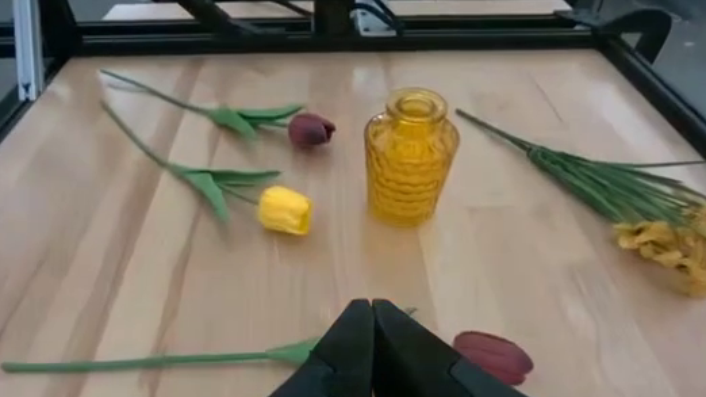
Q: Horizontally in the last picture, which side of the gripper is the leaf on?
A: left
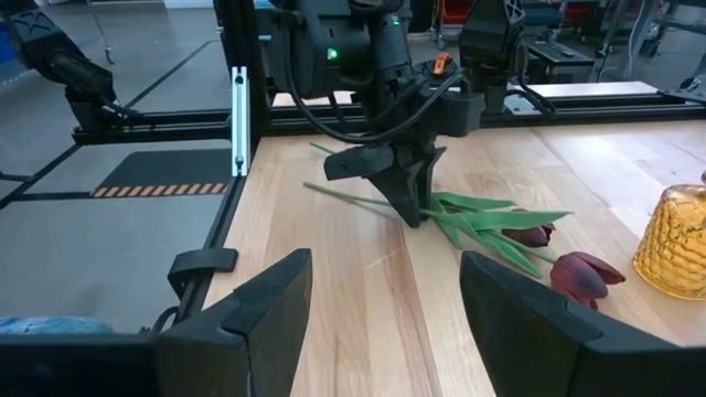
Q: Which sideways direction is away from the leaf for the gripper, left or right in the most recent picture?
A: left
